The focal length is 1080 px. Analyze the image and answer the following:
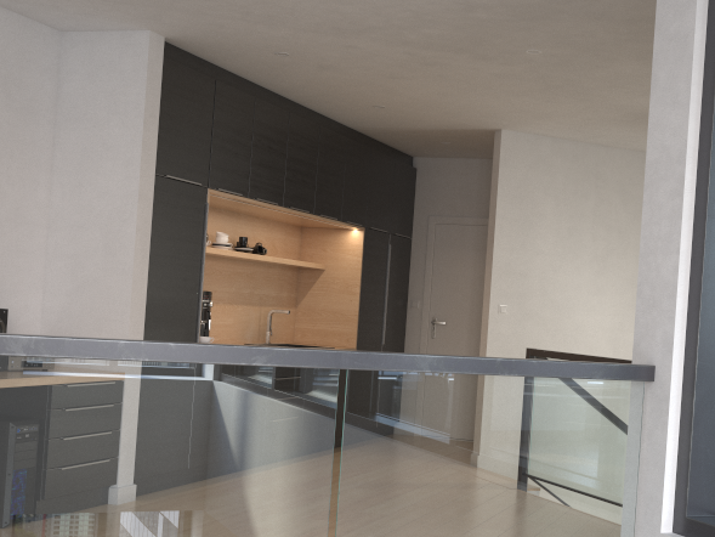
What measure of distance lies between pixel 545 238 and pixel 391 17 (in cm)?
358

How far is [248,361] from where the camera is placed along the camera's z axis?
109 inches

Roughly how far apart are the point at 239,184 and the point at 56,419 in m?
4.82

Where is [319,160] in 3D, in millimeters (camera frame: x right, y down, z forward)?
(-287, -834, 8470)

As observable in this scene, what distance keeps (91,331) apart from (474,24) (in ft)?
9.12

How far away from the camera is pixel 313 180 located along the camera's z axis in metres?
8.39

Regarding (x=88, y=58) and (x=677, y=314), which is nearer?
(x=677, y=314)

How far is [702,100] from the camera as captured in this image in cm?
322

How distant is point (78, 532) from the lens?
262 centimetres

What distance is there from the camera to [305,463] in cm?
284

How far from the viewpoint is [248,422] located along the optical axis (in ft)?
9.14

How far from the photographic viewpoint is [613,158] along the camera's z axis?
896cm

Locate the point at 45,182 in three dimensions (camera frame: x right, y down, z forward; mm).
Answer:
(-1804, -494, 6465)

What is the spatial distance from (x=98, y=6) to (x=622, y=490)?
13.1 ft

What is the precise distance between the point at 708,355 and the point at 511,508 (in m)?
0.75

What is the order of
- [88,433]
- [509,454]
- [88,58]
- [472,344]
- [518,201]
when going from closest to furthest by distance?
1. [88,433]
2. [509,454]
3. [88,58]
4. [518,201]
5. [472,344]

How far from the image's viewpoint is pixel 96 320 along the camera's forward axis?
633 centimetres

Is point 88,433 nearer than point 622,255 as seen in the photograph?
Yes

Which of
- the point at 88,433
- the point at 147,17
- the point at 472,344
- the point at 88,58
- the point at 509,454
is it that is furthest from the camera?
the point at 472,344

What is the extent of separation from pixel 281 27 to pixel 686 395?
3.55 meters

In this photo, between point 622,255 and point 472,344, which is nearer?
point 622,255

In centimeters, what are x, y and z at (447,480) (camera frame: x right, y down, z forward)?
(25, 60, 300)

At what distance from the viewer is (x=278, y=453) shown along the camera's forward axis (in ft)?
9.23
